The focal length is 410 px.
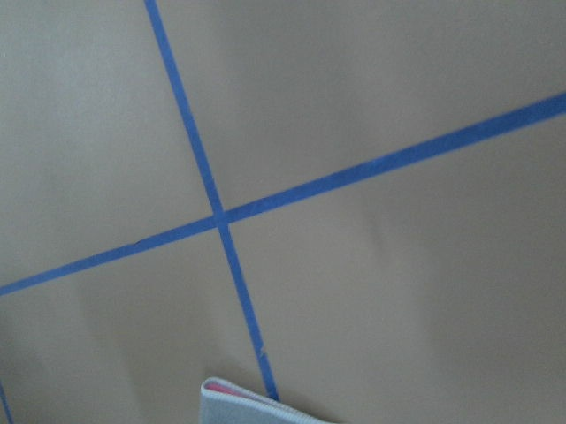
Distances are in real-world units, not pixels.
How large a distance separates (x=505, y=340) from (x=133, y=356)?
31.1cm

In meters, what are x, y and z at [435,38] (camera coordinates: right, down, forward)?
(0.085, -0.096, 0.227)

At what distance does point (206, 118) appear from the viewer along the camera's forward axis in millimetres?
303

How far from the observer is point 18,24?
1.254 feet

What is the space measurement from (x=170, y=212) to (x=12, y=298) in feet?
0.865

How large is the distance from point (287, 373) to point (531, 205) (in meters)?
0.199

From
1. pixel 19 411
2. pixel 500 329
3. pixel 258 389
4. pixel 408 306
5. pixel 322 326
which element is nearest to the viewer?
pixel 500 329

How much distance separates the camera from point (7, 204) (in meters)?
0.434

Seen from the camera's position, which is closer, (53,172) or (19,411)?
(53,172)

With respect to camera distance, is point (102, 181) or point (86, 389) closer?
point (102, 181)

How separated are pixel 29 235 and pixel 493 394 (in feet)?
1.439

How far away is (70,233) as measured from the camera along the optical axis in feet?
1.295

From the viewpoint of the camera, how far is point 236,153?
0.972ft

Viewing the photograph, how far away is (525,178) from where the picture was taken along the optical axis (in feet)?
0.715

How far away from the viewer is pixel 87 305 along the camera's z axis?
0.399 meters

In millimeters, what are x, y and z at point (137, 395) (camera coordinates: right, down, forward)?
(-137, 174, 384)

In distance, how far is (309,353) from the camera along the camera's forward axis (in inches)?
11.55

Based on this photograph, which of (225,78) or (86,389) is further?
(86,389)

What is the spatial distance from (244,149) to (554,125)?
0.187 meters

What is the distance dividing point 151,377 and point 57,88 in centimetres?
27.8

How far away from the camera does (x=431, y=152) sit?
23.7 cm

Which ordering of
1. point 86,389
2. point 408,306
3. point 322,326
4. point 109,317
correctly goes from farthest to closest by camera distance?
1. point 86,389
2. point 109,317
3. point 322,326
4. point 408,306

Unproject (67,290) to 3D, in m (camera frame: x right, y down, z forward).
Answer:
(-0.217, 0.080, 0.410)
